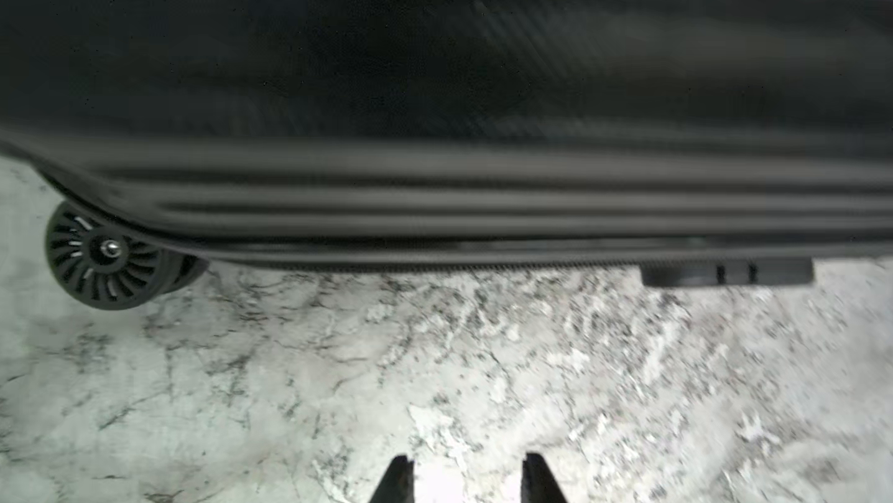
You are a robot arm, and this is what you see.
> Work out how far left or right the wheel at pixel <113, 270> is from the claw.
(A) right 6 inches
(B) left 6 inches
B
> How much more must the gripper move forward for its fingers to be level with the wheel at pixel <113, 270>, in inches? Roughly is fine.
4 inches.
